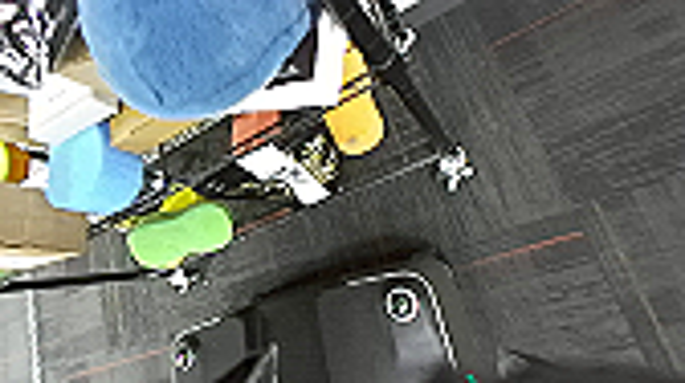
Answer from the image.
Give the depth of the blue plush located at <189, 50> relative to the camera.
Roughly 218 millimeters
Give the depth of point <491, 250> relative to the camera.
Roughly 792 millimeters
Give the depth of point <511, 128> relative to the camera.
Roughly 802 millimeters
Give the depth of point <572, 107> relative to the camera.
Roughly 755 millimeters
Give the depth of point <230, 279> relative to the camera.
Roughly 1113 millimeters
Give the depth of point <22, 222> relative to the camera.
Roughly 464 millimeters
